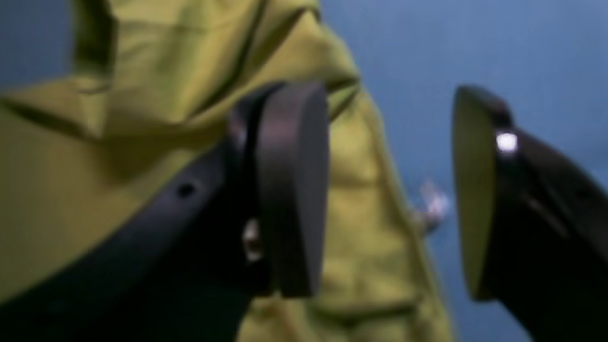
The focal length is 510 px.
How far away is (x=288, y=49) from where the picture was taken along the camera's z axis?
0.26 metres

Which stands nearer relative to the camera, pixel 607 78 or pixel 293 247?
pixel 293 247

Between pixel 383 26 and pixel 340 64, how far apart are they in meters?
0.03

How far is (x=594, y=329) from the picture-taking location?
6.5cm

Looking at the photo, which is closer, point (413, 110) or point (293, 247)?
point (293, 247)

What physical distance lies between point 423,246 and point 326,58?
103 millimetres

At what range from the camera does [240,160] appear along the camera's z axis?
0.09 meters

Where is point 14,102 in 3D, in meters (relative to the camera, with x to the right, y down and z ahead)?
(-0.200, -0.050, 0.391)

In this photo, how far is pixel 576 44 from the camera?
0.20 metres

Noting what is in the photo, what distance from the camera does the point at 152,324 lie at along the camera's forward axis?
0.07 meters

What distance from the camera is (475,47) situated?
9.00 inches

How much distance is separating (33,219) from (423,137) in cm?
22.8

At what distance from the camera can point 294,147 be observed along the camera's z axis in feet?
0.27

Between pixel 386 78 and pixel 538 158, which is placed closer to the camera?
pixel 538 158

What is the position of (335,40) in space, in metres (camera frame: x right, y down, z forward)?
(0.017, -0.068, 0.262)

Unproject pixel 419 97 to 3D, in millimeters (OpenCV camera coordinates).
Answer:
(56, -35, 239)

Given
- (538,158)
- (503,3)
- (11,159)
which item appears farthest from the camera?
(11,159)

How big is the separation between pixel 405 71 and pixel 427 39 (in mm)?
20

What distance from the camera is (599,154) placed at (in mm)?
192

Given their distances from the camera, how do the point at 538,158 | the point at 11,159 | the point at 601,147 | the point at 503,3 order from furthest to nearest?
the point at 11,159, the point at 503,3, the point at 601,147, the point at 538,158

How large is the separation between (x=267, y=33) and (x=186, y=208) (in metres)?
0.20

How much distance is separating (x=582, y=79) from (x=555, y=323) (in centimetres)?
16.1

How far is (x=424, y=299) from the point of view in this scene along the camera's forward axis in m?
0.21
